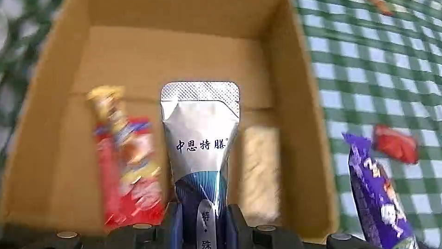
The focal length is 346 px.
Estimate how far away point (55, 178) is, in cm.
35.3
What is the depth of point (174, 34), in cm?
49.7
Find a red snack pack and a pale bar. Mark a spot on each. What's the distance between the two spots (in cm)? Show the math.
Red snack pack: at (134, 205), depth ≈ 34.3 cm
Pale bar: at (261, 175), depth ≈ 35.9 cm
Gap across the image ≈ 13.5 cm
Depth gap = 35.9 − 34.3 = 1.6 cm
Straight-line distance = √(gap across the image² + depth gap²) = √(13.5² + 1.6²) = 13.6 cm
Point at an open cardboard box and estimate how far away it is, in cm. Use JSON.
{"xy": [168, 7], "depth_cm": 46.4}
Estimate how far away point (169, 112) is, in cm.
16.3
